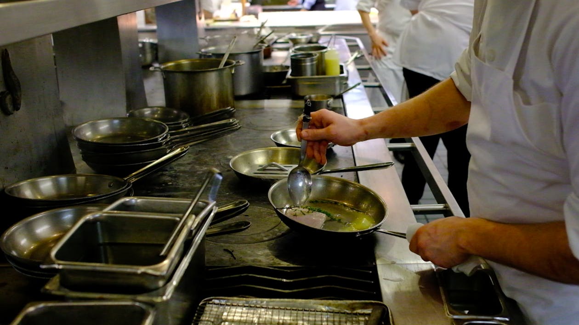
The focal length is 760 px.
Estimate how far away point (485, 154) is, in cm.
150.5
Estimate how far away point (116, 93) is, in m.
2.45
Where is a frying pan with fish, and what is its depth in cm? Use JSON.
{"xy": [333, 195], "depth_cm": 187.3}
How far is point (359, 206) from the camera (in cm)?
182.8
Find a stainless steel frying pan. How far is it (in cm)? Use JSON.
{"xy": [82, 186], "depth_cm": 178.7}
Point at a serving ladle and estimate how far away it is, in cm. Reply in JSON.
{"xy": [299, 171], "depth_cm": 182.3}
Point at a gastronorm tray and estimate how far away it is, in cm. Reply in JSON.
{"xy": [122, 249], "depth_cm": 140.6}
